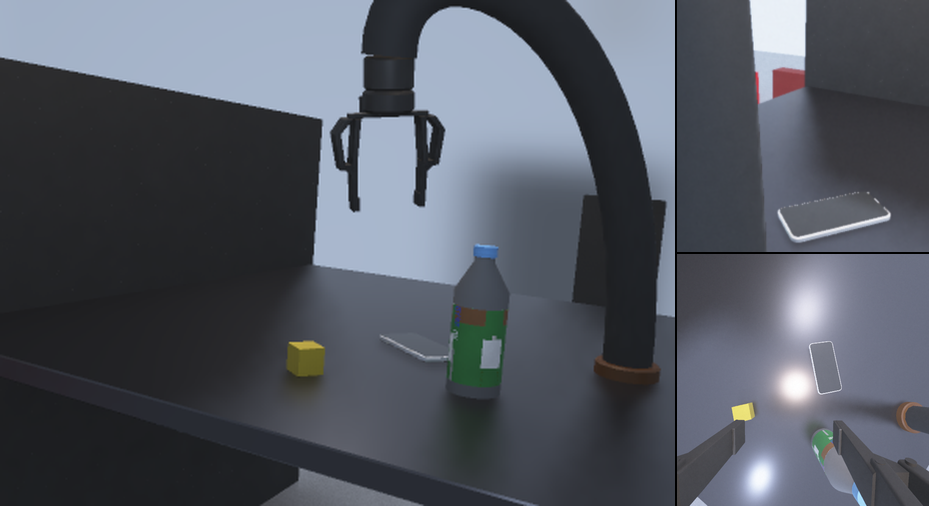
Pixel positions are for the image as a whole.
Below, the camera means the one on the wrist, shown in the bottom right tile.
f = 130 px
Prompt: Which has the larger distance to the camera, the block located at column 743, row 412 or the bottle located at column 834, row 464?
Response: block

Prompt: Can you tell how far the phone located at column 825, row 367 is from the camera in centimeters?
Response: 35.9

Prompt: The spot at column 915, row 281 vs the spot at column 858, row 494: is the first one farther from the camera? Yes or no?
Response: yes

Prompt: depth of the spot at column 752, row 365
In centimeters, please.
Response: 33.9

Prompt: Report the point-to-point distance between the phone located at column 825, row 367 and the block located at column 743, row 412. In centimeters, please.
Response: 23.6

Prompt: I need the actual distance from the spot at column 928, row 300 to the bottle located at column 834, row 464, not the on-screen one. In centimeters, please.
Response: 62.5

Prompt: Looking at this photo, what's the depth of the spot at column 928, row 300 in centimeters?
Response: 45.1

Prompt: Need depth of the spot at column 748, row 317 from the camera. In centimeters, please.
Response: 35.0

